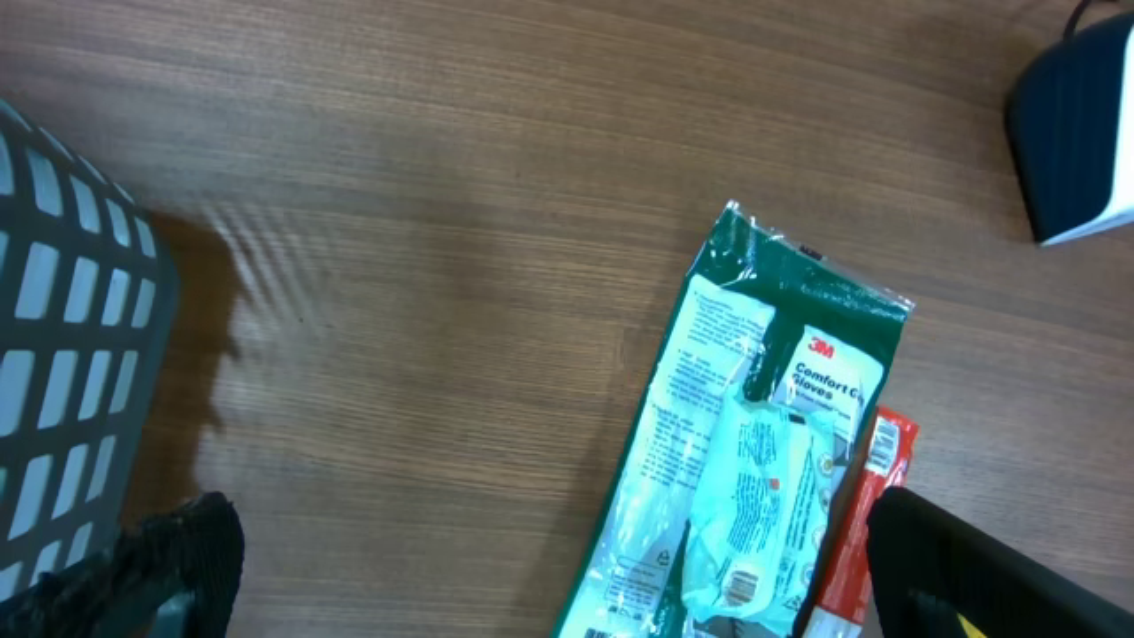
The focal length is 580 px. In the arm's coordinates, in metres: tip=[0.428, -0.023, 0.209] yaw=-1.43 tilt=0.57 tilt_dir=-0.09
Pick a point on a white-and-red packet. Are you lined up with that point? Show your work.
White-and-red packet: pixel (833, 610)
Spot straight below the gripper: (507, 423)
Offset right in the picture ≈ 0.182 m
Offset up in the picture ≈ -0.104 m
Picture right, in the arm's axes = (cos(yaw), sin(yaw)) = (cos(-1.43), sin(-1.43)) = (0.140, -0.990)
Picture up, in the arm's axes = (-sin(yaw), cos(yaw)) = (0.990, 0.140)
Move = offset right × picture right + offset up × picture up = 0.182 × (0.140, -0.990) + (-0.104) × (0.990, 0.140) = (-0.077, -0.195) m
New position = tip + move = (0.428, -0.023) + (-0.077, -0.195) = (0.351, -0.218) m
Length of the move = √((-0.077)² + (-0.195)²) = 0.210 m
Lined up (within 0.02 m)? 0.210 ≥ 0.02, so no
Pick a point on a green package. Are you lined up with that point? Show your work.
Green package: pixel (785, 328)
Spot straight below the gripper: (507, 423)
Offset right in the picture ≈ 0.155 m
Offset up in the picture ≈ 0.054 m
Picture right, in the arm's axes = (cos(yaw), sin(yaw)) = (cos(-1.43), sin(-1.43)) = (0.140, -0.990)
Picture up, in the arm's axes = (-sin(yaw), cos(yaw)) = (0.990, 0.140)
Move = offset right × picture right + offset up × picture up = 0.155 × (0.140, -0.990) + 0.054 × (0.990, 0.140) = (0.075, -0.146) m
New position = tip + move = (0.428, -0.023) + (0.075, -0.146) = (0.503, -0.169) m
Length of the move = √(0.075² + (-0.146)²) = 0.164 m
Lined up (within 0.02 m)? 0.164 ≥ 0.02, so no
